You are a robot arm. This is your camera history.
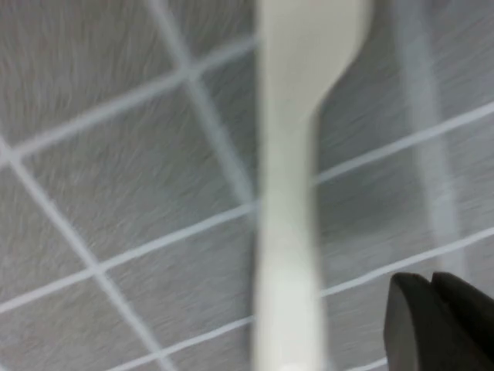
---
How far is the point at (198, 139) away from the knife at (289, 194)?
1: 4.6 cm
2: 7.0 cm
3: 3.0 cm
3
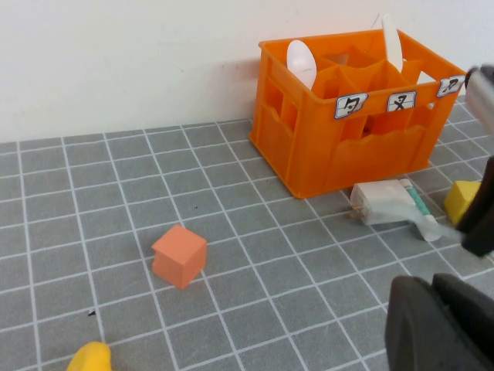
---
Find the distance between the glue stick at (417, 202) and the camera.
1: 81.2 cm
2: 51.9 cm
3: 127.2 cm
2
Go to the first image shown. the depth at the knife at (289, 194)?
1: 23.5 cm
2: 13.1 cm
2
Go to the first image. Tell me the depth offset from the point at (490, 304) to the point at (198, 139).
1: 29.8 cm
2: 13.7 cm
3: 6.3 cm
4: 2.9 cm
4
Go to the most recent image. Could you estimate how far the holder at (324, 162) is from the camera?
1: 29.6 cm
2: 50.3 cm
2
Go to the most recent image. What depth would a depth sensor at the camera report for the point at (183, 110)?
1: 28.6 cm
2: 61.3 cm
2
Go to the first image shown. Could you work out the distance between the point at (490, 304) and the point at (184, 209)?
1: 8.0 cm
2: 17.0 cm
1
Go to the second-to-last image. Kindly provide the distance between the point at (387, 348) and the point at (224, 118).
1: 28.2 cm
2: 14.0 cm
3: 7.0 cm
3
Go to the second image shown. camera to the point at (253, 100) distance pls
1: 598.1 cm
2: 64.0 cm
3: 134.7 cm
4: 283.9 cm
2
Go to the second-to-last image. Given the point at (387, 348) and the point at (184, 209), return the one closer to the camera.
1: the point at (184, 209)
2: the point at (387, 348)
2
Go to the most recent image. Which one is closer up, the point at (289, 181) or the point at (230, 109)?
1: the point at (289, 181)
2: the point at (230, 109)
1
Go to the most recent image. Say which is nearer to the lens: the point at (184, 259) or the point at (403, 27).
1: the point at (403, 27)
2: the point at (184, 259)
2
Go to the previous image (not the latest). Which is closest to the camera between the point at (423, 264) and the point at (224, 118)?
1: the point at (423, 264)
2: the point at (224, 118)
2
